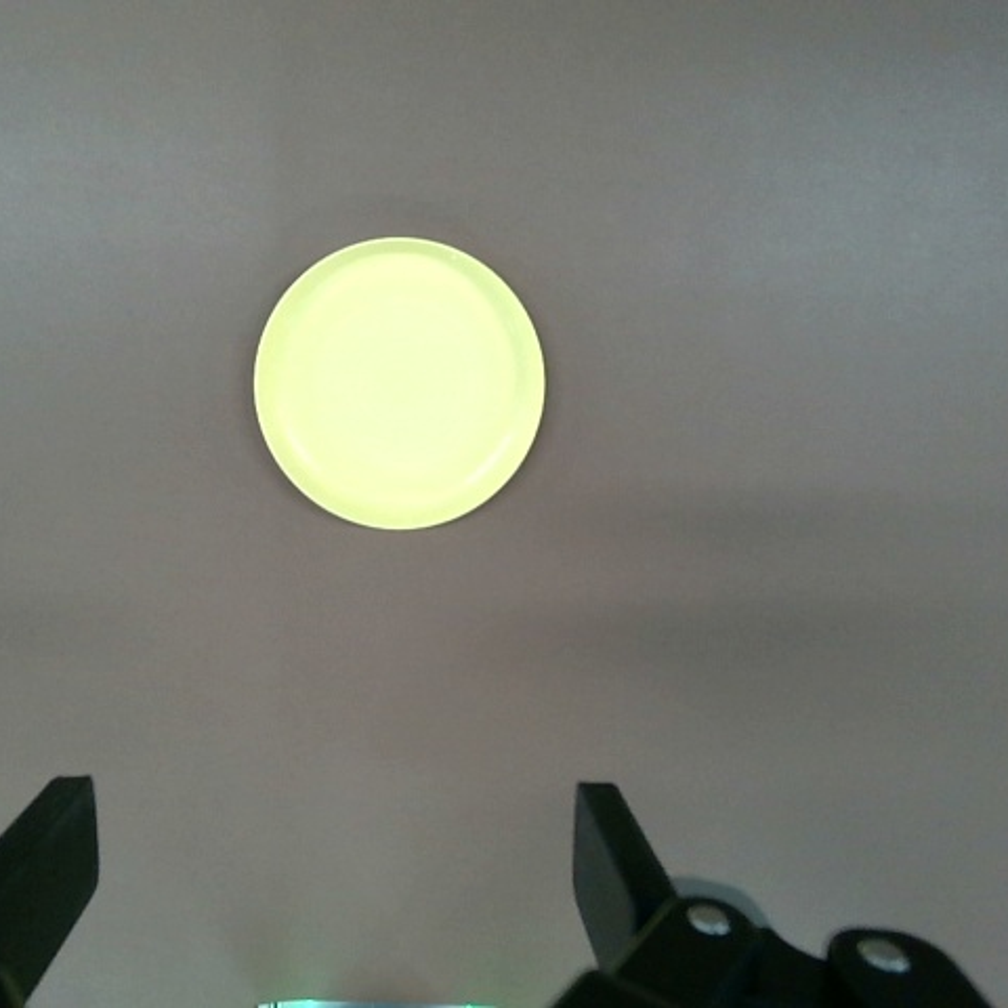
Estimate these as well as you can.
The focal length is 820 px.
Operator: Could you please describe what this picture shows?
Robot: A pale yellow-green plate rests on a plain grey surface, with the dark fingers of a gripper visible at the bottom of the view.
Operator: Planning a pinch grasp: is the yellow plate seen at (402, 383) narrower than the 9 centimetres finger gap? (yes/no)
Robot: no
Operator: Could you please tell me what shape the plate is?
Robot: The plate is round.
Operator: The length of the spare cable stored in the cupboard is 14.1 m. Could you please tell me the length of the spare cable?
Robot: The spare cable is 14.1 m long.
